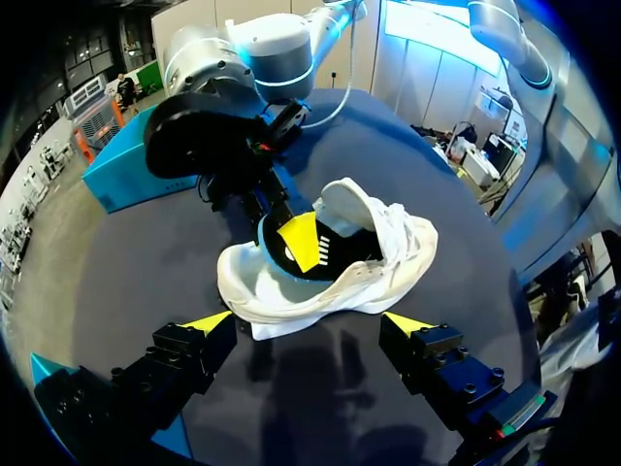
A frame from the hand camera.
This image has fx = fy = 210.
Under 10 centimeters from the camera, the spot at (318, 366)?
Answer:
no
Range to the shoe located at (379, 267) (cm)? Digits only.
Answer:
17.4
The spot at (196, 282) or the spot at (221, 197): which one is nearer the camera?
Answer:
spot at (221, 197)
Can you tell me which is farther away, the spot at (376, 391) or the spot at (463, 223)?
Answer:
spot at (463, 223)
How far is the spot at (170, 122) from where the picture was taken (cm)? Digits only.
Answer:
8.8
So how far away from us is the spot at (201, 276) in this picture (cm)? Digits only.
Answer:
27.0
